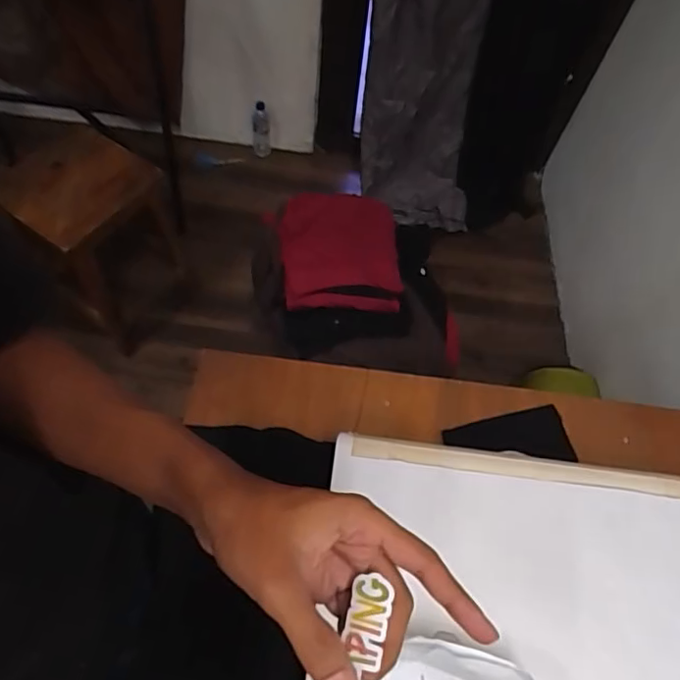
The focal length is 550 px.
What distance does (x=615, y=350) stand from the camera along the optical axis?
1.933m

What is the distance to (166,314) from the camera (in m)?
1.777

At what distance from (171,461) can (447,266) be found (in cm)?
167.4

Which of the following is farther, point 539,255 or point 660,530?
point 539,255

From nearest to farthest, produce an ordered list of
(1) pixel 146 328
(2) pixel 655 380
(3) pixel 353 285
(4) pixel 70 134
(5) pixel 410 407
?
1. (5) pixel 410 407
2. (3) pixel 353 285
3. (4) pixel 70 134
4. (1) pixel 146 328
5. (2) pixel 655 380

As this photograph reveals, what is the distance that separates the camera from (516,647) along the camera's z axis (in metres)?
0.532

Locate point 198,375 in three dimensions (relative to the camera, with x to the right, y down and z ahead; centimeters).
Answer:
(-20.8, 4.9, 80.7)

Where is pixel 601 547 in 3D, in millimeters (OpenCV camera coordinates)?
(260, 204, 561)

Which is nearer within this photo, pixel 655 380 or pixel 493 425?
pixel 493 425

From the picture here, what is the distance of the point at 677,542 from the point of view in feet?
1.836

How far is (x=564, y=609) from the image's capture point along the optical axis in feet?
1.789

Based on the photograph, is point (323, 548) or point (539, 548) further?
point (539, 548)

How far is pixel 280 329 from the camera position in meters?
1.138

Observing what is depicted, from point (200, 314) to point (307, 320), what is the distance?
2.670ft

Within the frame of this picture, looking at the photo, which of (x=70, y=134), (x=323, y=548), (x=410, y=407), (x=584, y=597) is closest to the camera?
(x=323, y=548)

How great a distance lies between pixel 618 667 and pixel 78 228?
1.216 m

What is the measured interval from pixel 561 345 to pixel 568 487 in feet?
4.447

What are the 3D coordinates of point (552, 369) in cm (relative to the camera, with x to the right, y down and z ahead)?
(60.4, 7.9, 156.9)

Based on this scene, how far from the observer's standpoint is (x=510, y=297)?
191.4 cm

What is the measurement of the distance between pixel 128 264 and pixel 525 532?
5.077 feet

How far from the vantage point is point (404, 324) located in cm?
108.7

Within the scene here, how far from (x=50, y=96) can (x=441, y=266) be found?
1433mm

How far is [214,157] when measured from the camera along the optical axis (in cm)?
216.3
